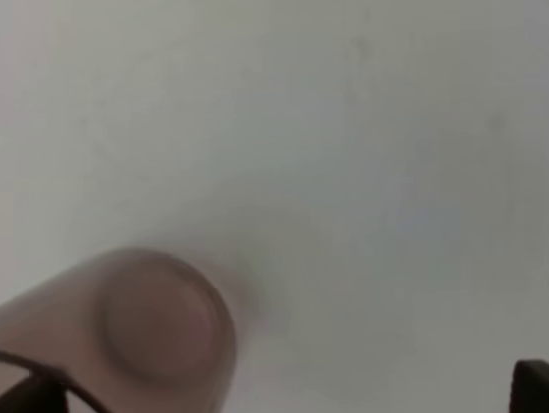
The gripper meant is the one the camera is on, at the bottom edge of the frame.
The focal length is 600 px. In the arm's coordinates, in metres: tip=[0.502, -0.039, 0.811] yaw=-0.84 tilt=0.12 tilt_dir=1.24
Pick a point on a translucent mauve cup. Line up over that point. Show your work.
Translucent mauve cup: pixel (154, 359)
Going straight down, the gripper lands at: (294, 267)
Gap right in the image ~ -0.046 m
Gap up in the image ~ -0.031 m
Image right, in the arm's axes = (cos(yaw), sin(yaw)) = (cos(-0.84), sin(-0.84)) = (0.667, -0.745)
Image up, in the arm's axes = (-sin(yaw), cos(yaw)) = (0.745, 0.667)
Move = gap right * image right + gap up * image up = -0.046 * (0.667, -0.745) + (-0.031) * (0.745, 0.667) = (-0.054, 0.014) m
Target = tip + move = (0.502, -0.039) + (-0.054, 0.014) = (0.448, -0.025) m
Length of the move = sqrt((-0.054)**2 + 0.014**2) = 0.056 m
Lined up already (within 0.02 m)? 0.056 >= 0.02, so no
